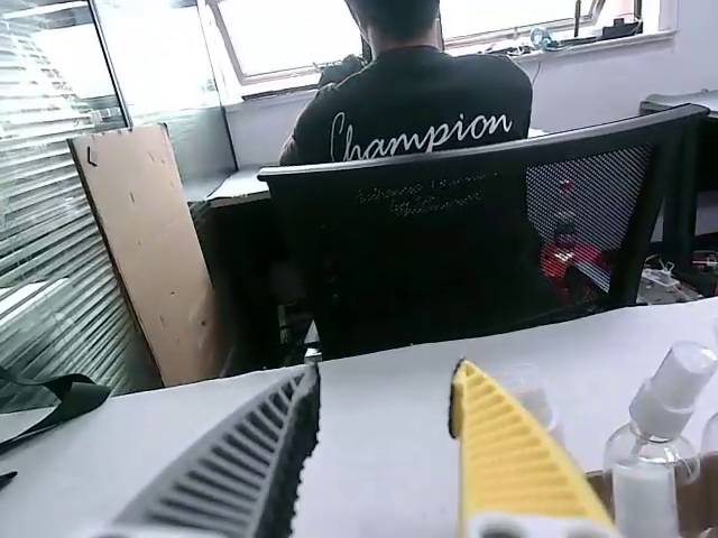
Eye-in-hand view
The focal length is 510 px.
Estimate how far the spot at (625, 86) lies from the spot at (291, 53) in the physical scene.
[A] 1.34 m
[B] 0.68 m
Answer: A
nearer the camera? the spot at (543, 105) or the spot at (249, 450)
[A] the spot at (543, 105)
[B] the spot at (249, 450)
Answer: B
In three-dimensional space, how far apart are the spot at (249, 450) and the spot at (543, 105)?
[A] 1.37 m
[B] 2.19 m
Answer: B
How far away from the viewer does the spot at (315, 62) sit?
[A] 3.89 m
[B] 2.11 m
Answer: B
Which one is deeper in the image, the spot at (482, 492) or the spot at (291, 53)?
[A] the spot at (291, 53)
[B] the spot at (482, 492)
Answer: A
the depth at the spot at (625, 86)?
[A] 2.01 m
[B] 3.43 m
[C] 1.18 m
[D] 5.86 m
Answer: A
Could you estimate how far the spot at (640, 86) is from the camera?
[A] 2.01 m
[B] 4.32 m
[C] 0.94 m
[D] 9.25 m
Answer: A
